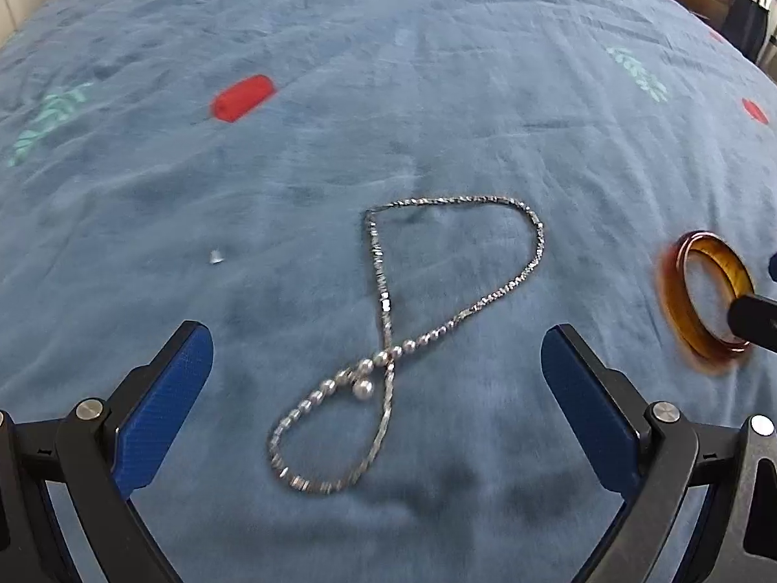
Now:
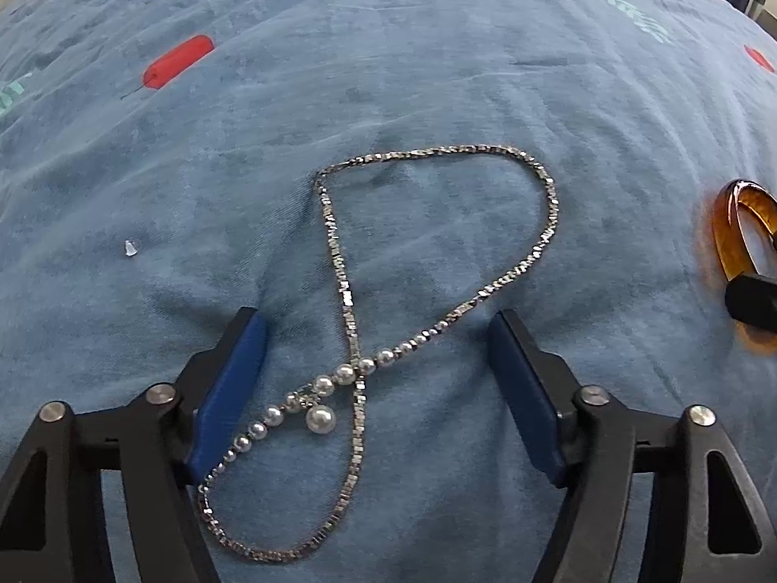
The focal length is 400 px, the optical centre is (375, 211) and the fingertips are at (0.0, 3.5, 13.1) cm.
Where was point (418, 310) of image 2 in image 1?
[435, 315]
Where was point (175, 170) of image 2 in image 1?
[251, 197]
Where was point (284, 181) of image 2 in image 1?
[341, 213]
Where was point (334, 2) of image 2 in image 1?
[377, 55]
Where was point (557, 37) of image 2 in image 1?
[562, 99]
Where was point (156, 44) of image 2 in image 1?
[220, 77]
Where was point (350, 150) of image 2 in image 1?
[392, 195]
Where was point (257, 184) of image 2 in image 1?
[319, 213]
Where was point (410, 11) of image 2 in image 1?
[440, 68]
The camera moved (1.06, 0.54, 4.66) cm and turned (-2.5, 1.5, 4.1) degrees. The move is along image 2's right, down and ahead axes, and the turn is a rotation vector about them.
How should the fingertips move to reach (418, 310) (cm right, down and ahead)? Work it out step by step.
Match in image 1: (435, 315)
Lens distortion: too large to triangulate
Depth by eye ~ 10.9 cm
Right of the camera = (x - centre x) * depth / focal length = (418 - 375) * 10.9 / 400 = 1.2 cm
Down from the camera = (y - centre y) * depth / focal length = (310 - 211) * 10.9 / 400 = 2.7 cm
Offset = (right, down, depth) - fingertips = (1.2, 2.7, 10.9) - (0.0, 3.5, 13.1) = (1.2, -0.8, -2.2) cm
Is that point where the fingertips would close? maybe
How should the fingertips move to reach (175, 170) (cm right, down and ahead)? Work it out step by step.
Match in image 1: (251, 197)
Lens distortion: too large to triangulate
Depth by eye ~ 14.1 cm
Right of the camera ~ -7.8 cm
Down from the camera ~ -1.6 cm
Offset = (right, down, depth) - fingertips = (-7.8, -1.6, 14.1) - (0.0, 3.5, 13.1) = (-7.8, -5.1, 1.0) cm
Is that point where the fingertips would close? no
